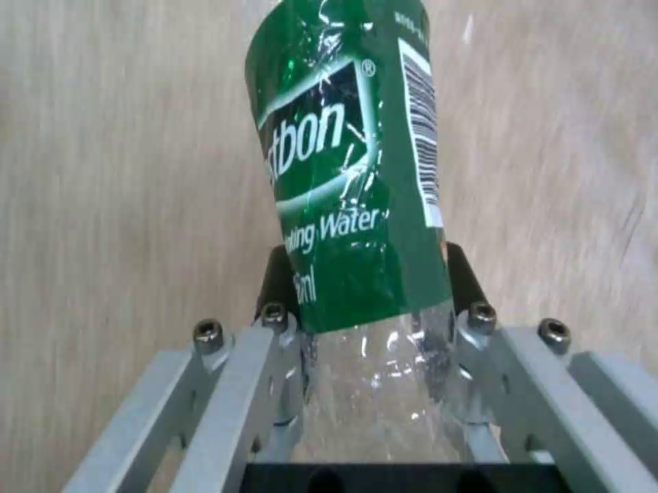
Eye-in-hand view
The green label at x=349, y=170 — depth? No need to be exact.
About 9 cm.
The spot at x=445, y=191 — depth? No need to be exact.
About 24 cm.
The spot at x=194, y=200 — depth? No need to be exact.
About 18 cm.
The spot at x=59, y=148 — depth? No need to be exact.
About 16 cm.
